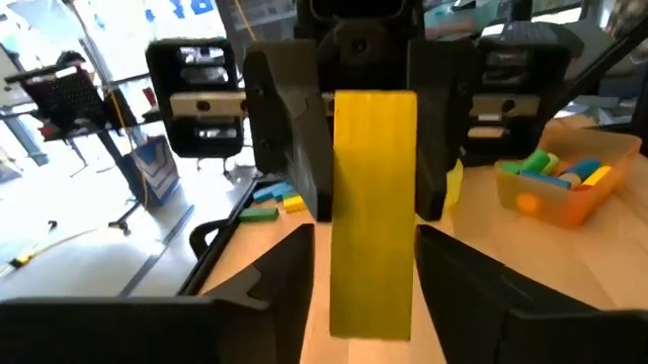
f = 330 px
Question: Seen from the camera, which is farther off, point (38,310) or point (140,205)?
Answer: point (140,205)

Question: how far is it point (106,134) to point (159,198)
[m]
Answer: 0.63

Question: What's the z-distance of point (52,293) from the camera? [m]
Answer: 2.03

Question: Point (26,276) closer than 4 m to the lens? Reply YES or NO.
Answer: YES

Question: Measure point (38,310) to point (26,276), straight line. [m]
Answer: 3.08

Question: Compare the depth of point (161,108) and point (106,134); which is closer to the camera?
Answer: point (161,108)

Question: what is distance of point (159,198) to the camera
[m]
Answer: 2.75

